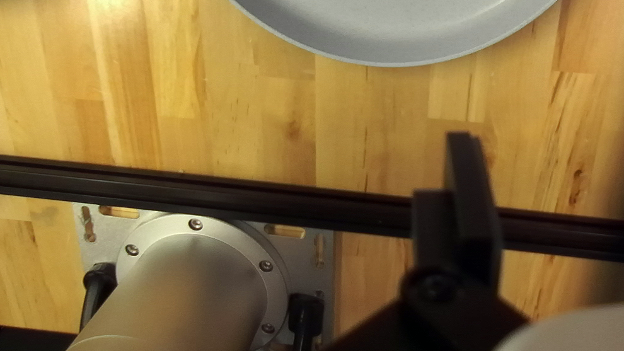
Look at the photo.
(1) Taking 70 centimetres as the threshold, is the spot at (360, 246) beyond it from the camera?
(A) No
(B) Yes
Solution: (A) No
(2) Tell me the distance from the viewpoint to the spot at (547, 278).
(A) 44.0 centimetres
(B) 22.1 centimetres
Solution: (A) 44.0 centimetres
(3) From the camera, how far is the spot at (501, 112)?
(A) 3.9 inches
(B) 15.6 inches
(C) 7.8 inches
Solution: (B) 15.6 inches
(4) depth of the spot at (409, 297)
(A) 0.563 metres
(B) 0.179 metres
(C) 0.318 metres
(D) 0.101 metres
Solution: (D) 0.101 metres
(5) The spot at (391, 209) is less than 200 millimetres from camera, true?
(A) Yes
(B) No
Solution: (B) No
